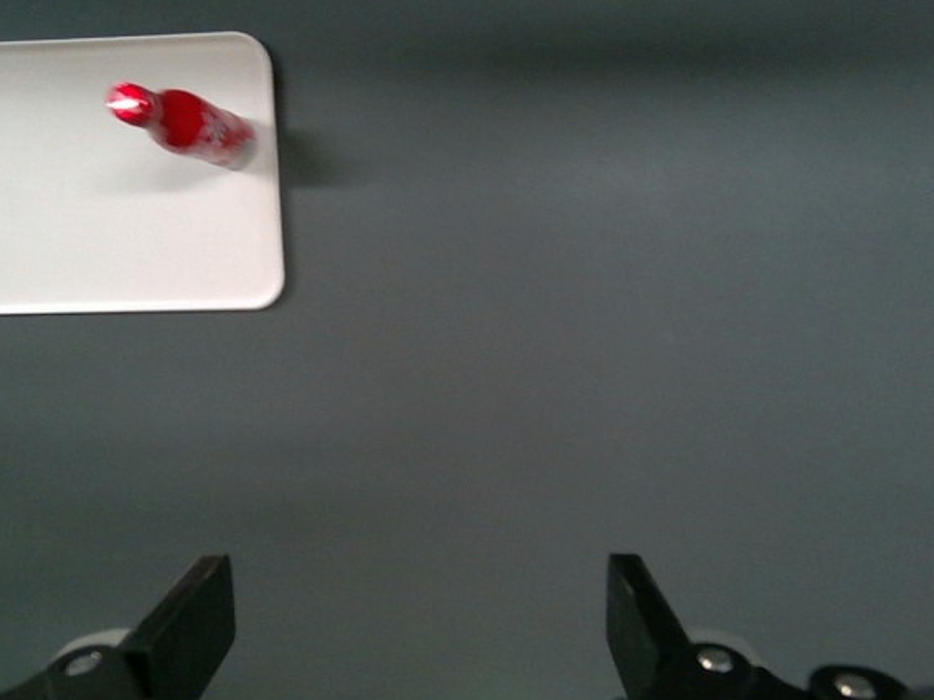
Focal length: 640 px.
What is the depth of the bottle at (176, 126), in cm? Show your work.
True size ≈ 4.8 cm
Opposite edges: (166, 147), (192, 95)
Size in pixels = √((192 - 166)² + (147 - 95)²) = 58 px
Depth = focal length × true size / size in pixels = 640 × 4.8 / 58 = 53.0 cm
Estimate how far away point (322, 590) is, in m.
0.697
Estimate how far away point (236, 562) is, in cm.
69.5
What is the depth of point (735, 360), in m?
0.644
